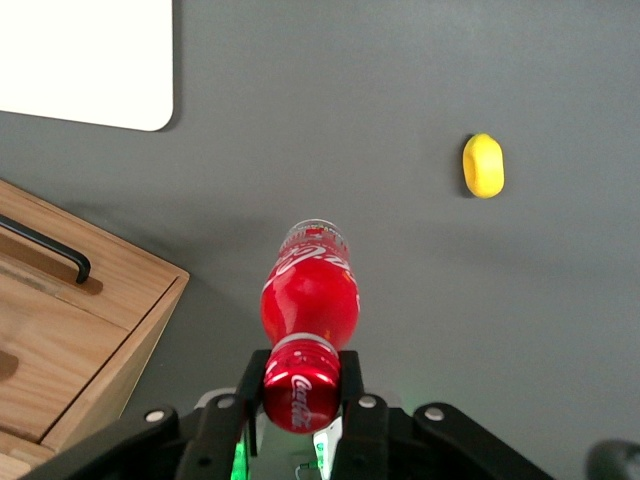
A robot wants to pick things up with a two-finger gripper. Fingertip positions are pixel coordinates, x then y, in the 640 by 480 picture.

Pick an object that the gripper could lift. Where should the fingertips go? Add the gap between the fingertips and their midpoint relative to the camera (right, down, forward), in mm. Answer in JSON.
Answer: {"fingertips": [[463, 196], [497, 134]], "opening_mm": 89, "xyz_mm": [207, -99, 512]}

